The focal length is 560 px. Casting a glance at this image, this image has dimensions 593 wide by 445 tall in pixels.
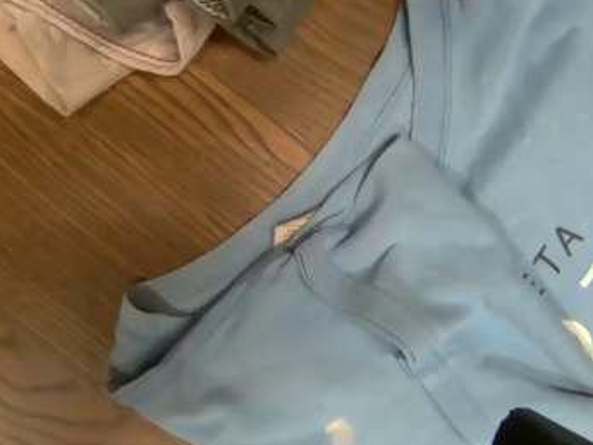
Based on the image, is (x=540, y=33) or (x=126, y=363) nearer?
(x=126, y=363)

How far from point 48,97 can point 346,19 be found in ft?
0.48

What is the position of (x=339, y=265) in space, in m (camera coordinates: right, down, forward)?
(0.020, 0.021, 0.277)

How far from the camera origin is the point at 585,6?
287 mm

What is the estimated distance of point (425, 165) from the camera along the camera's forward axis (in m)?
0.28

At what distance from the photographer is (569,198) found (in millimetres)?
293

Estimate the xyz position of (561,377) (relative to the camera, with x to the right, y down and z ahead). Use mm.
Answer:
(131, 78, 293)

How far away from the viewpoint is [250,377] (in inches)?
10.79

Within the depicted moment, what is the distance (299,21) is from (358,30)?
0.03 metres

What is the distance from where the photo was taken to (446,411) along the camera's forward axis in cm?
28.4

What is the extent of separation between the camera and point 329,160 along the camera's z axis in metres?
0.28

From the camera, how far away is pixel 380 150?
282 millimetres

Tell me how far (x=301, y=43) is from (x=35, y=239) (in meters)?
0.16

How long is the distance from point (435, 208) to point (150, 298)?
0.15m

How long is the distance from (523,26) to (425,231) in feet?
0.36

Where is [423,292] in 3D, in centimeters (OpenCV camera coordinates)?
(6.1, 3.4, 28.0)

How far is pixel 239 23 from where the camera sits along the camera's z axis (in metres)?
0.24

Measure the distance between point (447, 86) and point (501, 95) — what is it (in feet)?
0.09

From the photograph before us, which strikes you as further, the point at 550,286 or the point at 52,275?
the point at 550,286

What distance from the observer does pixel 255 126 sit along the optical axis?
275 mm
